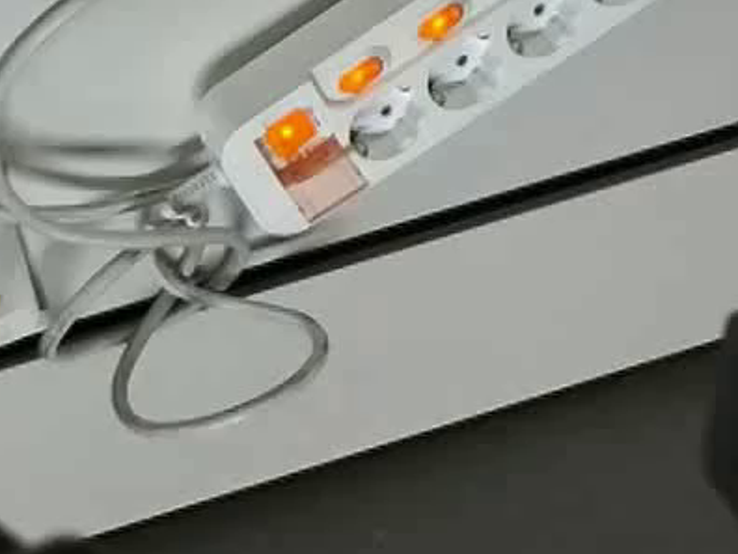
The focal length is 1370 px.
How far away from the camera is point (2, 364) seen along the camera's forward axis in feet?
2.301

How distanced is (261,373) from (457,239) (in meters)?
0.132

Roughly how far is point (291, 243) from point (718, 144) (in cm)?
25.5

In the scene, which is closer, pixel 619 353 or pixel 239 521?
pixel 239 521

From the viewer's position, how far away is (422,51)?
624 millimetres

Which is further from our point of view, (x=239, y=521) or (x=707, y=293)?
(x=707, y=293)

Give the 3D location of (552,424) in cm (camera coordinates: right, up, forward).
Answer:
(10.8, -8.9, 88.5)

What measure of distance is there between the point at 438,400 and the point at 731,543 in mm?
177

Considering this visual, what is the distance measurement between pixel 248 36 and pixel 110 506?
31.5 cm

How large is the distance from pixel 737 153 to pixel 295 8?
0.304 metres

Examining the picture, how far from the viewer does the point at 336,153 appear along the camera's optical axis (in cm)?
62.9

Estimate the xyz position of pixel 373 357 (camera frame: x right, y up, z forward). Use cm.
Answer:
(0.1, -4.6, 81.0)

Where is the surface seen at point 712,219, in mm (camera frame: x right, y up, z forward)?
(194, 35, 850)

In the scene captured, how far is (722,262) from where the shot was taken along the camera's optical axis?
0.879 metres

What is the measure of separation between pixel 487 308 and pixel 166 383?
0.194 metres

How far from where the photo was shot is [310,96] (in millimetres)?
613

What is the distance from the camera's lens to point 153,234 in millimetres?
656

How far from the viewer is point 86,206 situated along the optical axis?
2.148 ft

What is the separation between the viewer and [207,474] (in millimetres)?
817

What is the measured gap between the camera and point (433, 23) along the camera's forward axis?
619 millimetres
